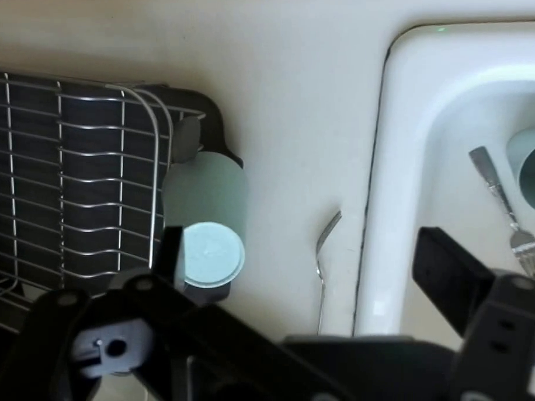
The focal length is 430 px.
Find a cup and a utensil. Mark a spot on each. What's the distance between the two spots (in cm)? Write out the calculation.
Cup: at (205, 184), depth: about 35.3 cm
Utensil: at (524, 245), depth: about 45.1 cm
Offset in the image plane: about 33.8 cm
Depth offset = 45.1 - 35.3 = 9.8 cm
Straight-line distance = sqrt(offset in the image plane^2 + depth offset^2) = sqrt(33.8^2 + 9.8^2) = 35.2 cm
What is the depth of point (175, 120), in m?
0.44
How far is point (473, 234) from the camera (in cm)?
47.3
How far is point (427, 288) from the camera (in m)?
0.15
